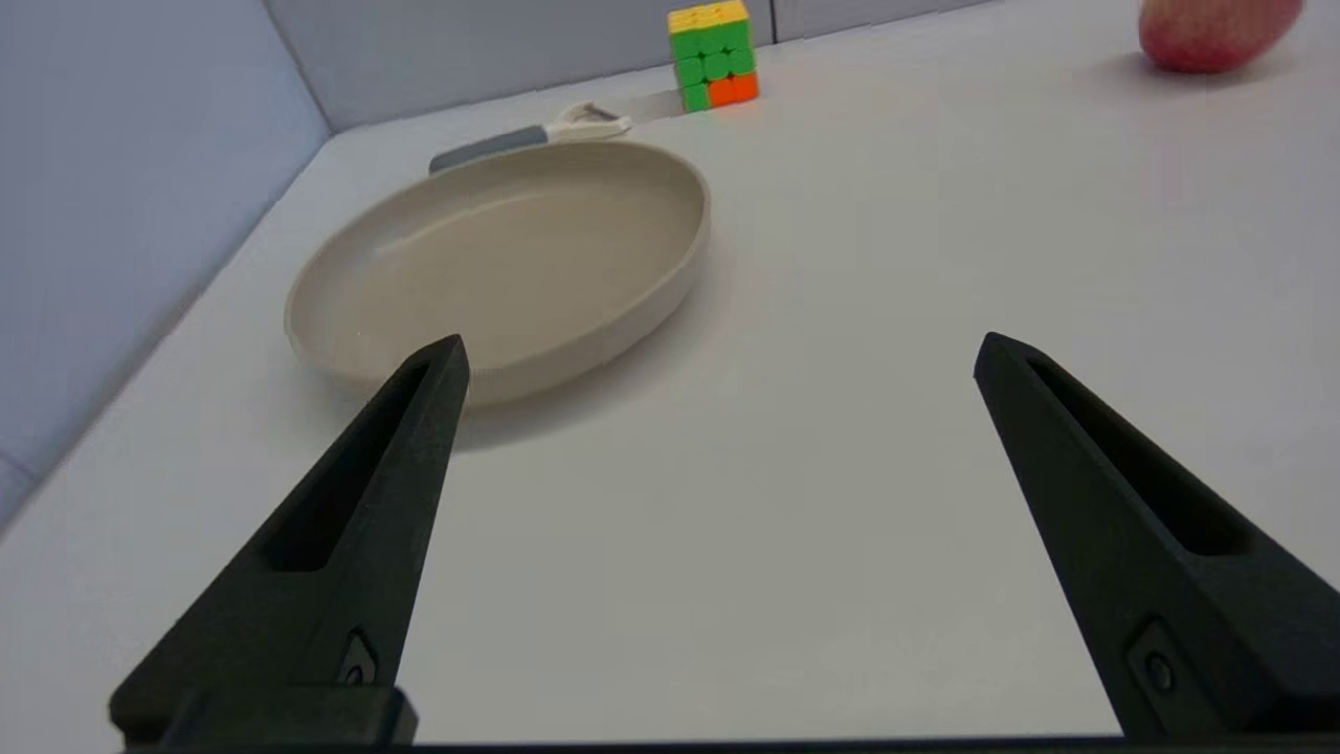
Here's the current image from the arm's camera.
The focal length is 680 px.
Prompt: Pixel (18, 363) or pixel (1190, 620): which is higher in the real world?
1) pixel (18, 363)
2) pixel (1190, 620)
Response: 2)

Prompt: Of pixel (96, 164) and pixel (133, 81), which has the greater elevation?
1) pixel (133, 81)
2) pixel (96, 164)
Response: 1)

